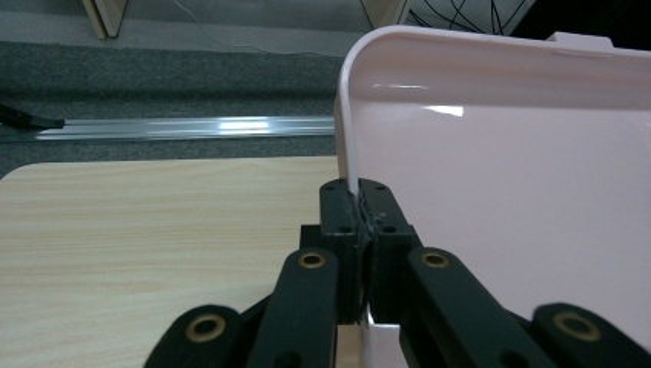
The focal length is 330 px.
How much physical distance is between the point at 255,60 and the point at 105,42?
59.3 centimetres

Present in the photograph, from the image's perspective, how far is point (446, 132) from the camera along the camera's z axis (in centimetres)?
18.9

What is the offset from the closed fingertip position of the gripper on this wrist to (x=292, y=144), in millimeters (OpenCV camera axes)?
(-125, -146, 1058)

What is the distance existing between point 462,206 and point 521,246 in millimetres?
39

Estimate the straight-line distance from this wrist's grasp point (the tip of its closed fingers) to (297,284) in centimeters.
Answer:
5.3

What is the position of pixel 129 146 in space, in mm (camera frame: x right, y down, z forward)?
(-622, -121, 1054)

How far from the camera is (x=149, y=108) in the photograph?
115.9cm

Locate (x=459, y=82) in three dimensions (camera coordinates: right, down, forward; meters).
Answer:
(0.075, -0.057, 0.185)

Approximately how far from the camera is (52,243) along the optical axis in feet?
0.79

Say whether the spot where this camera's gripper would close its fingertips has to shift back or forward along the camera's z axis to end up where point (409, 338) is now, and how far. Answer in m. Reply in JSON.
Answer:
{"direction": "back", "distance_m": 0.041}

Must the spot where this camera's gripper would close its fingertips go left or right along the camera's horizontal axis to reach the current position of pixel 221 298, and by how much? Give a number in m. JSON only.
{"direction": "left", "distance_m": 0.084}

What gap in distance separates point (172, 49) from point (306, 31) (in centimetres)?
60.0

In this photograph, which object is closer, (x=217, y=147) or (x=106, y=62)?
(x=217, y=147)

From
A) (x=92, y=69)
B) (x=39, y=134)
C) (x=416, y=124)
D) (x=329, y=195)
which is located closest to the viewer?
(x=329, y=195)

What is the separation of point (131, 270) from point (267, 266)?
0.321 feet

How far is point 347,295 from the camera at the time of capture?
0.271 ft

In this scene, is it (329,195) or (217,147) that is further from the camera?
(217,147)

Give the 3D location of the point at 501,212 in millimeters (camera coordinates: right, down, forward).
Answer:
(97, 15, 183)

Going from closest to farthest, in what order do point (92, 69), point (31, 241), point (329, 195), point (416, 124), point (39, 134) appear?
1. point (329, 195)
2. point (416, 124)
3. point (31, 241)
4. point (39, 134)
5. point (92, 69)

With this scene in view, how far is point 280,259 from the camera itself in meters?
0.26

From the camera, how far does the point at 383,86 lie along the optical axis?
0.593 ft

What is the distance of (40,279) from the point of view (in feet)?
0.74

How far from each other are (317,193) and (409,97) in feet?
0.46

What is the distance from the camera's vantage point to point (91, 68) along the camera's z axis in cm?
122.5

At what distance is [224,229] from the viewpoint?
0.27m

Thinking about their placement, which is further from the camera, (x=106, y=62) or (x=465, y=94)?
(x=106, y=62)

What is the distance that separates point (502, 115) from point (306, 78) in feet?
4.11
